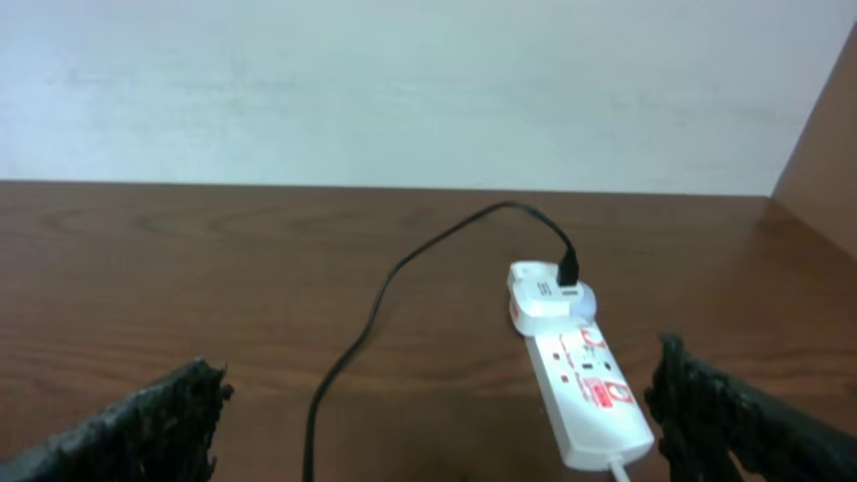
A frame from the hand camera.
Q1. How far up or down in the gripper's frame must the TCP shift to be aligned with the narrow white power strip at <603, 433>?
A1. down: 176 mm

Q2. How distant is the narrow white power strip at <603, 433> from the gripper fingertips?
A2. 260 mm

